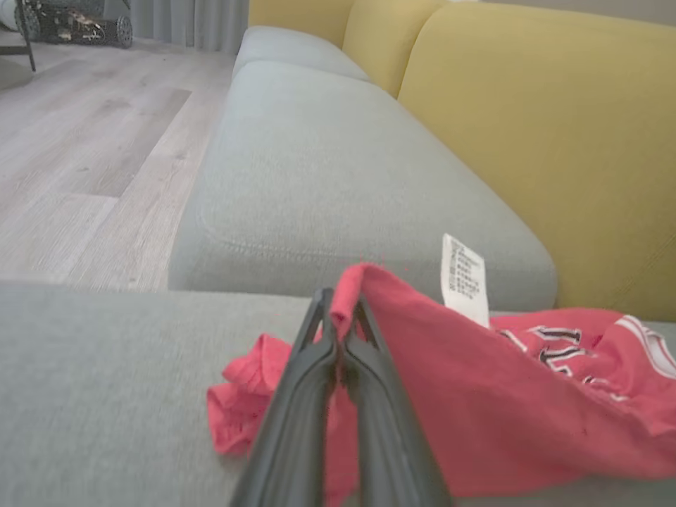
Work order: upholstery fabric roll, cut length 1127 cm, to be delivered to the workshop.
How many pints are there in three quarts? Six pints
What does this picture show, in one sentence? It shows a gripper holding up part of a red piece of clothing on a grey and yellow sofa.
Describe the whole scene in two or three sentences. A dark gripper is pinching a fold of a red garment that lies on a grey upholstered surface. Behind it, a long sofa with grey seats and yellow backrests stretches away beside a light wood-look floor. Grey curtains and a dark wheeled machine can be seen in the background.
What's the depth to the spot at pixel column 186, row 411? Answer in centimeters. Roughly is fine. Depth: 19 cm.
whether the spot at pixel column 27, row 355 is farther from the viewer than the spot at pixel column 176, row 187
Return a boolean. false
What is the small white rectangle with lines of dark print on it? It is a label attached to the clothing.
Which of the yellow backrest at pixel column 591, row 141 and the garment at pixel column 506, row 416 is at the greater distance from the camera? The yellow backrest is deeper.
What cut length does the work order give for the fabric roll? 1127 cm
